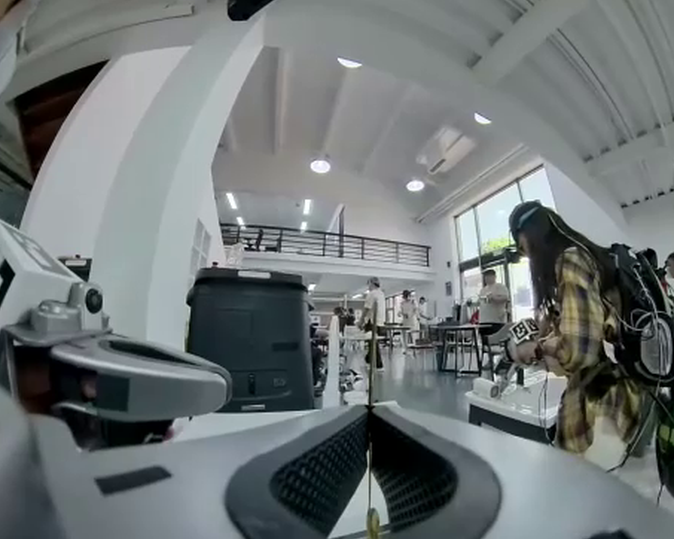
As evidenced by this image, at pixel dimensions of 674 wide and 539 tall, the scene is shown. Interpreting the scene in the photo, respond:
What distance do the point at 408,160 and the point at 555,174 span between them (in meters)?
3.603

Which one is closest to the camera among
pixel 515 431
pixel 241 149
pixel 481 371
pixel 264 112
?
pixel 515 431

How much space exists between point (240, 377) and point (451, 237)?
6.669 meters

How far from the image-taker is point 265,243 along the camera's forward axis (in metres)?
6.506

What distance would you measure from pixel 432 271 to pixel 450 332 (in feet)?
12.282

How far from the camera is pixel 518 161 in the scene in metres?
3.957

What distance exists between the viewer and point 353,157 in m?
5.963

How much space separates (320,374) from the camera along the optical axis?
9.198 ft

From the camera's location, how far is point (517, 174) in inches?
167.74

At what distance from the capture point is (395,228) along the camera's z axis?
6.768 metres

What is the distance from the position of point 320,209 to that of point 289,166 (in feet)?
4.917

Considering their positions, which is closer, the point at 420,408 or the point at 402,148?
the point at 420,408

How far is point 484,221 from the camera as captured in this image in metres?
5.284

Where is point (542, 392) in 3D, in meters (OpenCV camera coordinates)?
(0.870, 0.511, 0.629)

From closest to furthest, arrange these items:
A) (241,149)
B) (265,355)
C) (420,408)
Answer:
(265,355) < (420,408) < (241,149)

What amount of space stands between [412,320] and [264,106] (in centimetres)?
607.9

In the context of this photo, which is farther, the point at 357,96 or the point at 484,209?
the point at 484,209

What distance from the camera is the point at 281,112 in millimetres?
4868

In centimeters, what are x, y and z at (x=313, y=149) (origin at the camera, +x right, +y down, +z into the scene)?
(-71.5, -332.7, 603.7)

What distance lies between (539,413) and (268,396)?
105.6 centimetres

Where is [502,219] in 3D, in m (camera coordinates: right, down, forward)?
(4.067, -1.374, 4.716)

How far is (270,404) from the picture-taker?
85.8 cm
